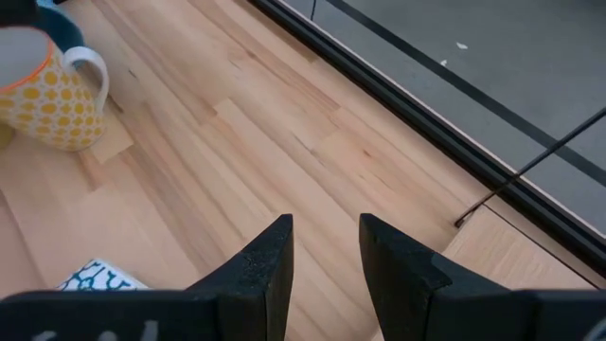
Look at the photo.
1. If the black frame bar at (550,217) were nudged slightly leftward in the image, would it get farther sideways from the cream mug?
No
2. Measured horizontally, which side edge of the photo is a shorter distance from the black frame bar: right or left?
Right
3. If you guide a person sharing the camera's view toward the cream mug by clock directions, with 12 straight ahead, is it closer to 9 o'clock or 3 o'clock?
9 o'clock
